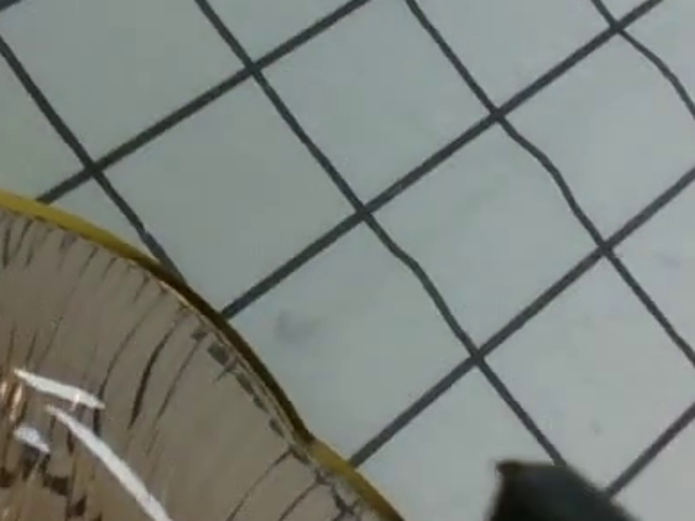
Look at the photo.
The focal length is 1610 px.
Which is at less depth: the spot at <197, 330> or the spot at <523, 81>? spot at <197, 330>
Which of these two is further from the camera: the spot at <224, 414>, the spot at <420, 181>? spot at <420, 181>
I'd like the distance from the camera to the spot at <51, 70>. Use centimeters. Digits only. 34.5
distance camera the spot at <518, 367>
Use centimeters. Digits only. 37.7
Tell me the distance between the camera and the spot at <88, 197>. Use centimeters. Digits only. 33.7
